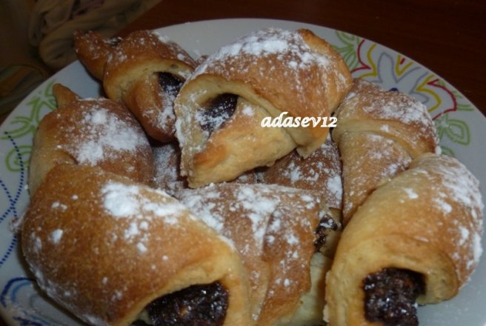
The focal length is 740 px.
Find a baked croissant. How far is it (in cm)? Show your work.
Location: (255, 99)
Edge pixels: (181, 157), (334, 50)
Apparent size = sqrt((334 - 181)^2 + (157 - 50)^2) = 187 px
Actual size: about 7.5 cm
Depth = focal length * actual size / apparent size = 740 * 7.5 / 187 = 29.7 cm
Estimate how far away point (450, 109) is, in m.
0.35
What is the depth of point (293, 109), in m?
0.29
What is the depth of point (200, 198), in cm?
28.8
